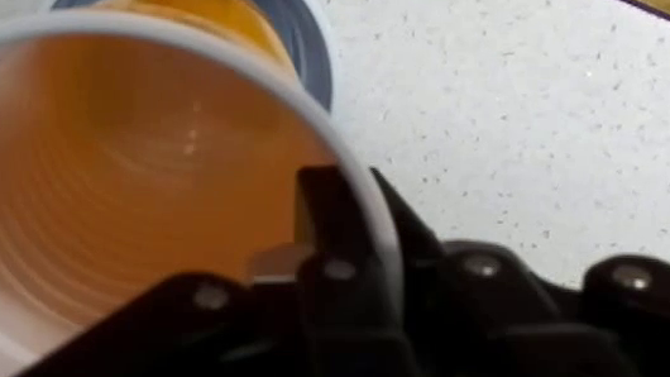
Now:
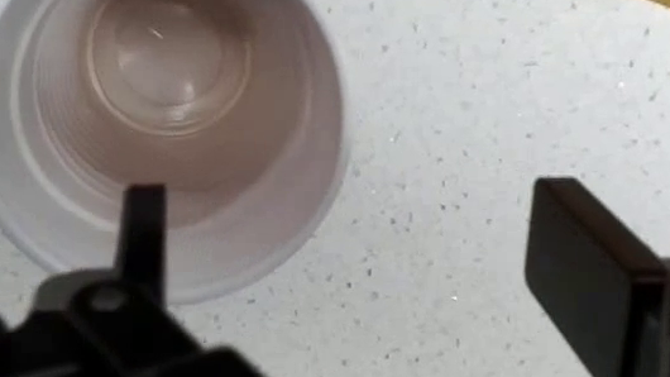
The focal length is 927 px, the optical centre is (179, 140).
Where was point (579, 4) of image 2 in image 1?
[553, 1]
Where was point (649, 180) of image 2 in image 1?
[610, 160]
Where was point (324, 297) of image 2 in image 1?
hidden
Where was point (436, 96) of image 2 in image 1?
[422, 80]
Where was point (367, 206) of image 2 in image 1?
hidden
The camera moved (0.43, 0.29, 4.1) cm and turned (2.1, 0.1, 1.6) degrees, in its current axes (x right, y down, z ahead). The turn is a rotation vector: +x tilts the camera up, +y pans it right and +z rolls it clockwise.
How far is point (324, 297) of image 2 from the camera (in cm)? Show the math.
Same point in image 1: hidden, so can't triangulate
Depth by eye ≈ 37.0 cm
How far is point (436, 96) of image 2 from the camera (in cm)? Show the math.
Same point in image 1: (422, 80)
Lens distortion: small
Corrected for the turn = (422, 80) rotated by (-2.1, -0.1, -1.6) degrees = (419, 107)
Shift in x = 419 − 436 = -17 px
Pixels from centre = 419 − 179 = 240 px
Depth = (focal length × move right − pixels from centre × move ahead) ÷ shift = (927 × 0.43 − 240 × 4.1) ÷ (-17) = (398.61 − 984) ÷ (-17) = -585.39 ÷ (-17) = 34.4 cm
